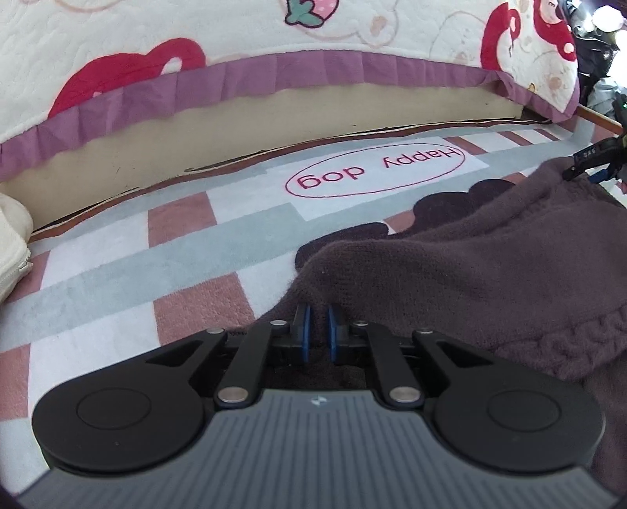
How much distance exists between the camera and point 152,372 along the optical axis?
65 millimetres

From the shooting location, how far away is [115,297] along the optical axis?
20.0cm

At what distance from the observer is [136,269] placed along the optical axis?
0.223 m

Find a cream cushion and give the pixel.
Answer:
[11, 239]

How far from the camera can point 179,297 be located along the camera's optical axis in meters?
0.205

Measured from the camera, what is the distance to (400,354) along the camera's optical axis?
8.0 cm

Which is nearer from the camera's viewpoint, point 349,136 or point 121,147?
point 121,147

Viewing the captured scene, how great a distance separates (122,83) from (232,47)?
4.96 inches

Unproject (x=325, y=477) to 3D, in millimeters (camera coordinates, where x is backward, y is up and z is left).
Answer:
(-40, -40, -2)

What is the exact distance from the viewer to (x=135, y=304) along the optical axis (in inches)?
7.79

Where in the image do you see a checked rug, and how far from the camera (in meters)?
(156, 267), 0.226 meters

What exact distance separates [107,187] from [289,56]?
266 mm

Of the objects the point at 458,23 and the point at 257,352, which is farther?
the point at 458,23

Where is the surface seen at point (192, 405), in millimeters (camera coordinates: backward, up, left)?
(-56, -35, 28)

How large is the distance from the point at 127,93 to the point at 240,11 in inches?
5.84

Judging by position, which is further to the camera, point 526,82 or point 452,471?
point 526,82

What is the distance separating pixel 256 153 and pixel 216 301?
0.679ft

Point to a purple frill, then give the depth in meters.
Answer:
(274,74), 0.290 meters

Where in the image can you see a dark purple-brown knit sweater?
[490, 274]

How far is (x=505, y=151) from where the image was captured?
414 mm

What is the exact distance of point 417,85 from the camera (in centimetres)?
37.0
